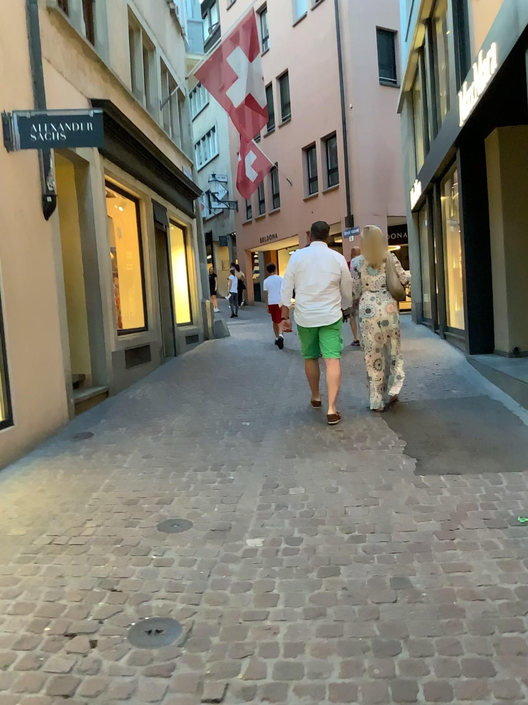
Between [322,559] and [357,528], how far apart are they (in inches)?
14.1

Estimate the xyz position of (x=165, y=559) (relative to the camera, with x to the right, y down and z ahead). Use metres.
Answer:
(-0.47, 1.04, 2.83)

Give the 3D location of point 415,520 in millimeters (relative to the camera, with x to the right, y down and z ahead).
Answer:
(787, 906, 3016)

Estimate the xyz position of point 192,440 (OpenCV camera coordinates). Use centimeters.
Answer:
(-59, 80, 491)

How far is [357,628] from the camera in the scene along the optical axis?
2.16m

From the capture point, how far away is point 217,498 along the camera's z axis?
141 inches

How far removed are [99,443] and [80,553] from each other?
211 cm

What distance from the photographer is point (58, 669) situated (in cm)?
205

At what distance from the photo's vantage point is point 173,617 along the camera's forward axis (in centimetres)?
235

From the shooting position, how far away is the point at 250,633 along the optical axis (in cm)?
220

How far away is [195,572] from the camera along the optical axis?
2686 millimetres

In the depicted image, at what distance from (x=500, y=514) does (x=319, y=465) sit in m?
1.37

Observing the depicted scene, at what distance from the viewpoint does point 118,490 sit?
3.82 metres

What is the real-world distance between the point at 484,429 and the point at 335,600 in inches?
99.8

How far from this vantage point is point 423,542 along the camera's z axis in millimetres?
2764

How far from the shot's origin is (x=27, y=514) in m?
3.49
